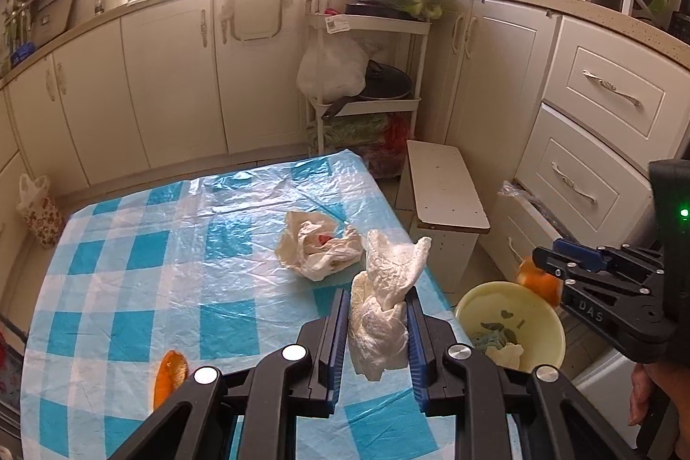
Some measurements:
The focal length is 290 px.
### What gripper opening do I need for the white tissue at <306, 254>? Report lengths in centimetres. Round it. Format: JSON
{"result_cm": 7}

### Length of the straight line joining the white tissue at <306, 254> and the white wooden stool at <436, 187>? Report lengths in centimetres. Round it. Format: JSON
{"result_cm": 51}

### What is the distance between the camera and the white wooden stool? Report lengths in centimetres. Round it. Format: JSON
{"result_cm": 70}

